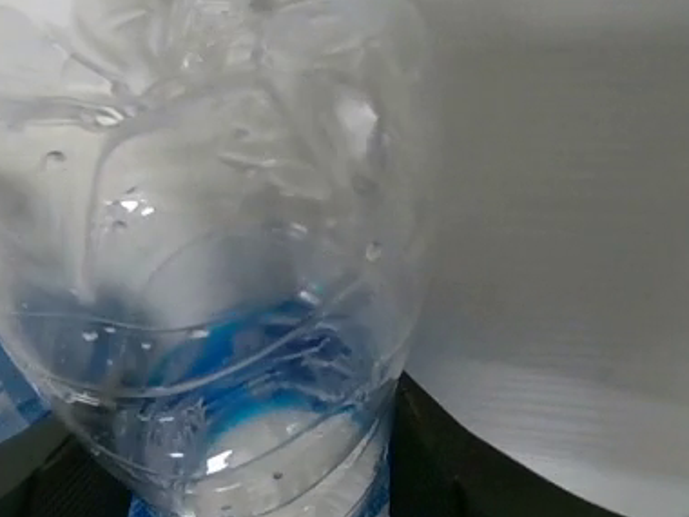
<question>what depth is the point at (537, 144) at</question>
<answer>0.116 m</answer>
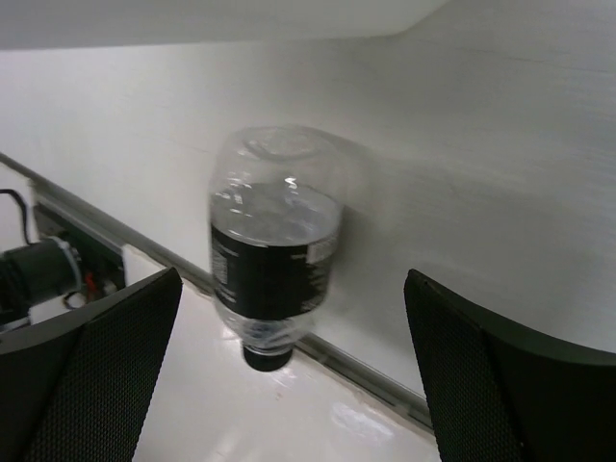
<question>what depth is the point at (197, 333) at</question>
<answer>0.310 m</answer>
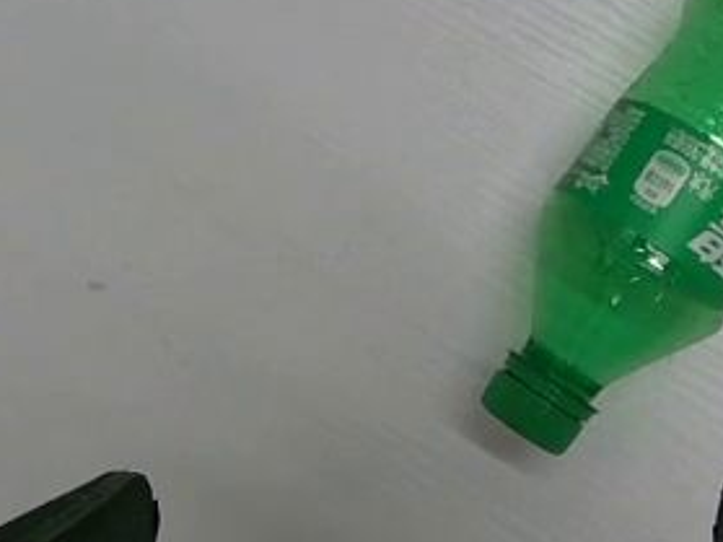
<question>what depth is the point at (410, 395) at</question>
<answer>0.330 m</answer>
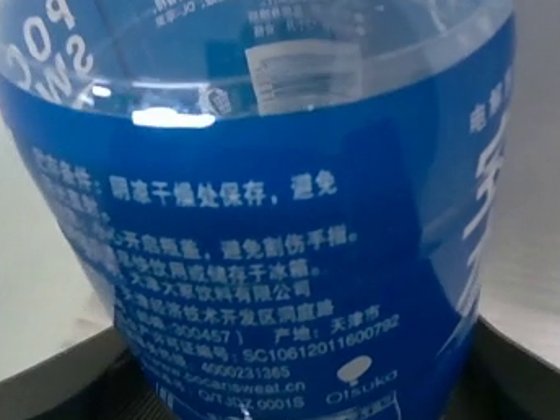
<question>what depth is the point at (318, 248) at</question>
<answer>0.066 m</answer>
